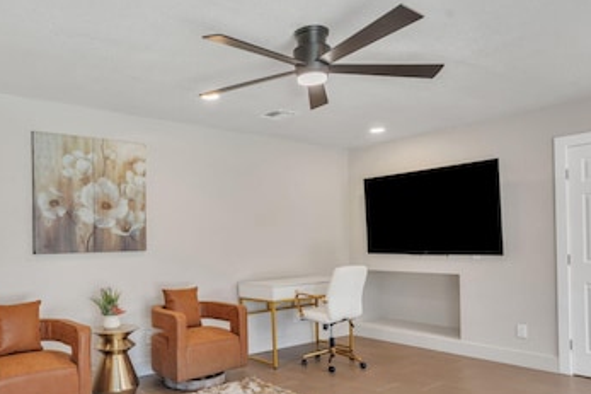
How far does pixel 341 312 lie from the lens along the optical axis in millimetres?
4736

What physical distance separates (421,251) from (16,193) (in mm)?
4374

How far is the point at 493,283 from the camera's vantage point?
5.26m

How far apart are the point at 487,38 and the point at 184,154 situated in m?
2.89

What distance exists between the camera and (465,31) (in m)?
3.05

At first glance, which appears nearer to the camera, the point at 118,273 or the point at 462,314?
the point at 118,273

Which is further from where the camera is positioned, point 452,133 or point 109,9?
point 452,133

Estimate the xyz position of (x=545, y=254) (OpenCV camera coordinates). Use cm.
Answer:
(235, 59, 492)

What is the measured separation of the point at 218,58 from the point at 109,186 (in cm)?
176

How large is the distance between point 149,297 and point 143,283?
0.15 metres

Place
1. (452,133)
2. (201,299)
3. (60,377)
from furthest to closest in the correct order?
(452,133), (201,299), (60,377)

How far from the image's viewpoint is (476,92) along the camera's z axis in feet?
14.3

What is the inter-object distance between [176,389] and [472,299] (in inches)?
131

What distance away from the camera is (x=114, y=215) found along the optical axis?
13.7ft

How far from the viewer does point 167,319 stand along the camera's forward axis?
3.94m

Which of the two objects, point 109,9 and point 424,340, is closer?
point 109,9

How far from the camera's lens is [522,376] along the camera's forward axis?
461 cm

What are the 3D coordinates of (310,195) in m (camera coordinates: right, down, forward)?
(0.15, 0.00, 6.20)

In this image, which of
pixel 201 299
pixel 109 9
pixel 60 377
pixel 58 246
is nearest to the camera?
pixel 109 9

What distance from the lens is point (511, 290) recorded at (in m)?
5.12

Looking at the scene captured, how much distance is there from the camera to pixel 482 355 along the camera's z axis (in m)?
5.23

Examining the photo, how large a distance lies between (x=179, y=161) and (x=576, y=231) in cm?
380

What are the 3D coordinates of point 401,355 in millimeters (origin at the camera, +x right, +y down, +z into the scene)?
(1126, 1770, 5319)
